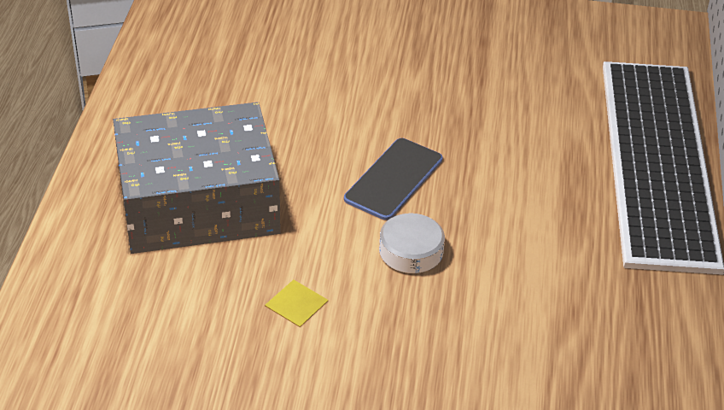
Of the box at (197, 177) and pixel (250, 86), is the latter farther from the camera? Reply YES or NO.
YES
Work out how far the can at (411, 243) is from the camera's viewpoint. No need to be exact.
1.7 m
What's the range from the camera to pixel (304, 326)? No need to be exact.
1.7 m
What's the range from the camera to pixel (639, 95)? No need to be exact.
2.0 m
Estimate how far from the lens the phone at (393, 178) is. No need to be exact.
1.9 m
